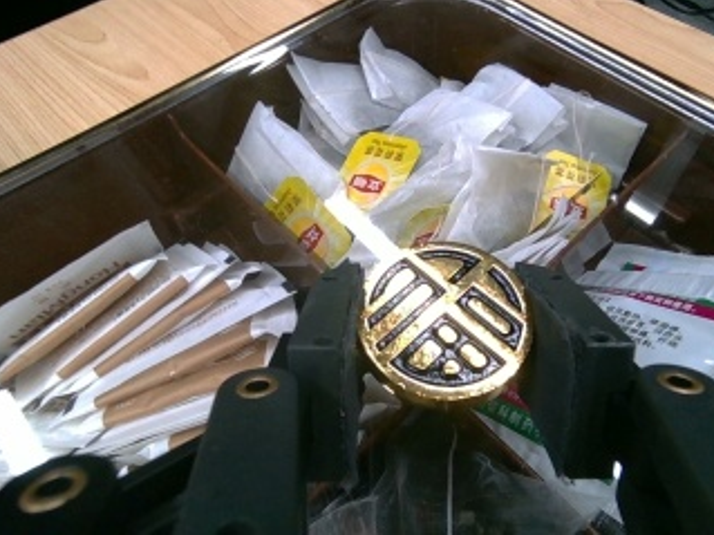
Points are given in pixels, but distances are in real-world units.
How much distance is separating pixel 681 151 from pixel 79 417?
0.200 metres

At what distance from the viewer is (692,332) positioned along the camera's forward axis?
0.124 m

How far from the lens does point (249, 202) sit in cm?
15.3

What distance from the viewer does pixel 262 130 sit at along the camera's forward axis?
6.77 inches

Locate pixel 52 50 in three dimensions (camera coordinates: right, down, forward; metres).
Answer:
(-0.174, -0.125, 0.292)

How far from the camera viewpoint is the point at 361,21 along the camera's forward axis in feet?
0.639

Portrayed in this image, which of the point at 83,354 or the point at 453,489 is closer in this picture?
the point at 453,489

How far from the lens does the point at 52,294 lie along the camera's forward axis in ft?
0.491

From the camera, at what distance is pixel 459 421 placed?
4.39 inches

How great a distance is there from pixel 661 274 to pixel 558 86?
8.1 cm

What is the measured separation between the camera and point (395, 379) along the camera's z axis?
80 mm

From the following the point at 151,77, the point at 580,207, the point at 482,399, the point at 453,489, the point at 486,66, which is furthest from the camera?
the point at 151,77

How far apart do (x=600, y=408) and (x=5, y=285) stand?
0.168 metres

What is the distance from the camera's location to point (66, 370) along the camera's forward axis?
14.5 cm

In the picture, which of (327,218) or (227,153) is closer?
(327,218)

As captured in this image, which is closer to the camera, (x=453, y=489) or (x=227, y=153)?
(x=453, y=489)

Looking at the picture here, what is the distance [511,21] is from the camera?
181 mm

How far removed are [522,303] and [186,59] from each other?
0.849 feet

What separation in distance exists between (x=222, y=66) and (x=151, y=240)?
0.066 meters

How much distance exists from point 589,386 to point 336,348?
0.037m

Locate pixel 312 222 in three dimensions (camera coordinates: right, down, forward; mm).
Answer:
(-14, -14, 158)

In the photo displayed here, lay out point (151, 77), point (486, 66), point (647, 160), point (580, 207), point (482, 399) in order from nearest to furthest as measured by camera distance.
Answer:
point (482, 399)
point (580, 207)
point (647, 160)
point (486, 66)
point (151, 77)

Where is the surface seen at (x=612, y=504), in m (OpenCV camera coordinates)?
(0.052, 0.049, 0.095)
